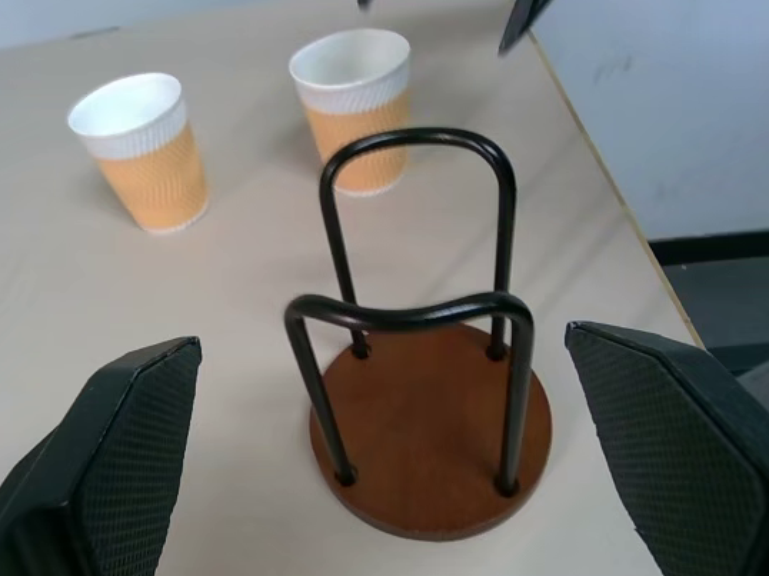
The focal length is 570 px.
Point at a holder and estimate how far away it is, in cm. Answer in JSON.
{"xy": [419, 406], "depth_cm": 25.1}
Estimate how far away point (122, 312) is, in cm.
33.1
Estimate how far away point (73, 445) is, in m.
0.07
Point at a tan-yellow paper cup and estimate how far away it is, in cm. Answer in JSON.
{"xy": [167, 166], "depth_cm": 34.5}
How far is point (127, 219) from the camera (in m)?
0.39
